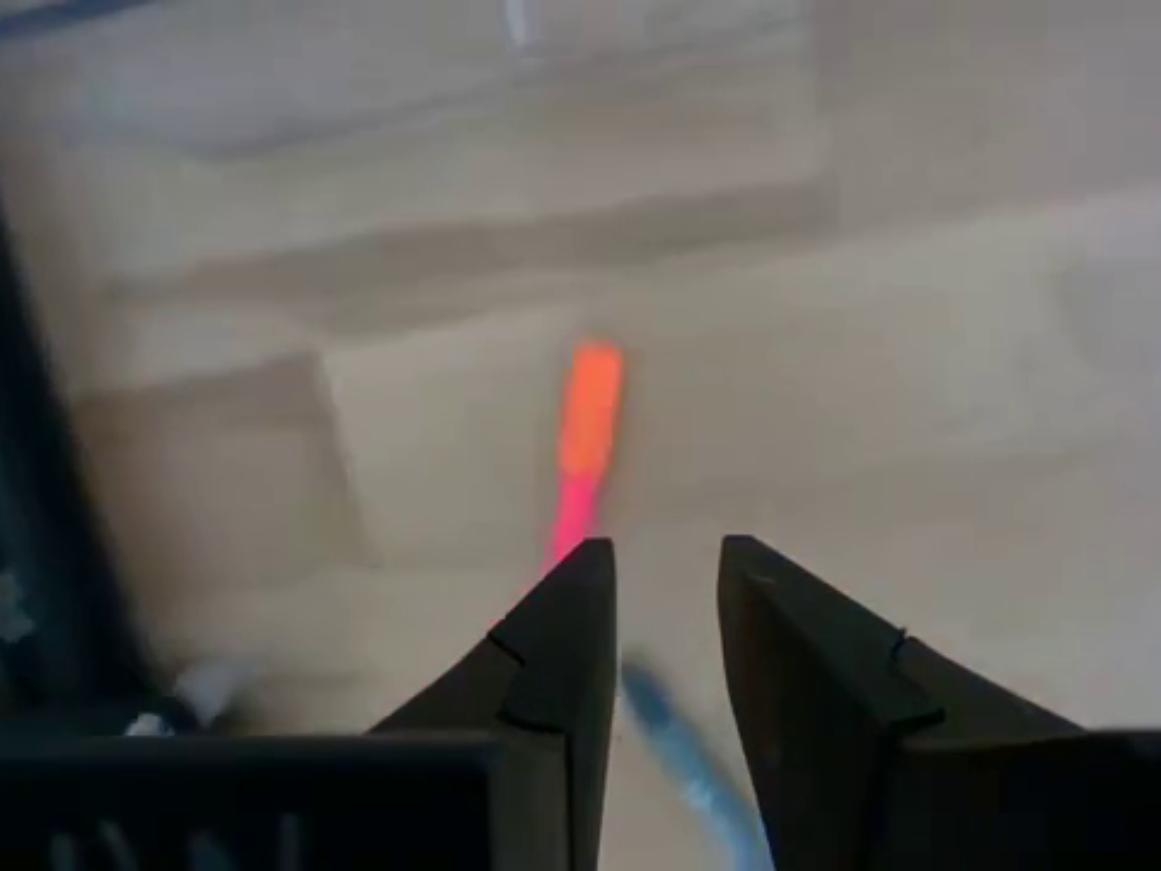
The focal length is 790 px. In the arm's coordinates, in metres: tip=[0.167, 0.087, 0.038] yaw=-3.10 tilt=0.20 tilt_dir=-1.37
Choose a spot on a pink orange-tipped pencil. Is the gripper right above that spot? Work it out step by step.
Pink orange-tipped pencil: pixel (591, 407)
Where the gripper would land: (648, 494)
Gap right in the picture: about -0.011 m
Gap up in the picture: about 0.018 m
Picture right, in the arm's axes = (cos(yaw), sin(yaw)) = (cos(-3.10), sin(-3.10)) = (-0.999, -0.042)
Picture up, in the arm's axes = (-sin(yaw), cos(yaw)) = (0.042, -0.999)
Move = gap right * picture right + gap up * picture up = -0.011 * (-0.999, -0.042) + 0.018 * (0.042, -0.999) = (0.012, -0.018) m
Goal = tip + move = (0.167, 0.087) + (0.012, -0.018) = (0.179, 0.069) m
Distance to move = sqrt(0.012^2 + (-0.018)^2) = 0.022 m
Lined up (within 0.02 m)? 0.022 >= 0.02, so no
